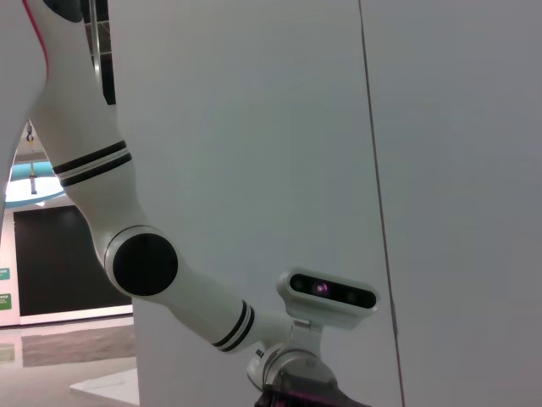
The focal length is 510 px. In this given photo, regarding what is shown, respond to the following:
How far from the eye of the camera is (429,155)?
727mm

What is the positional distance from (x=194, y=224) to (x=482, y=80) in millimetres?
455

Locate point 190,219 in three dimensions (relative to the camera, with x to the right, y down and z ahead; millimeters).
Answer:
(-125, 21, 749)

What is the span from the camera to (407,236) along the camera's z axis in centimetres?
73.1

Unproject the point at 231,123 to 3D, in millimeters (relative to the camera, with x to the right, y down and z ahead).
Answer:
(-66, -118, 745)

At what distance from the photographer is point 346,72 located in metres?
0.732

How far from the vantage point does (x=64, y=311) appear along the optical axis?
496.4 centimetres

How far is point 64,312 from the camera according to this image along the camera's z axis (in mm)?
4958

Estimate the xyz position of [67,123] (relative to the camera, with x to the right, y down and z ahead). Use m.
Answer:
(-0.176, -0.068, 0.435)

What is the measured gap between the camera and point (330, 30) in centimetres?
73.4

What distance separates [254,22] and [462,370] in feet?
1.894

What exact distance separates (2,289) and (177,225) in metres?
5.212

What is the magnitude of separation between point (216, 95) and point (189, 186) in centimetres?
13.8

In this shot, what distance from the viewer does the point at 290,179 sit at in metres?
0.739

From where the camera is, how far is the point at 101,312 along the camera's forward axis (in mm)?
4914

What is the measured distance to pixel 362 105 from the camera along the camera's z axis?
732mm

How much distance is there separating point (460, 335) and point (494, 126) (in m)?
0.297

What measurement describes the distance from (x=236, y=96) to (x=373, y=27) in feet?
0.707
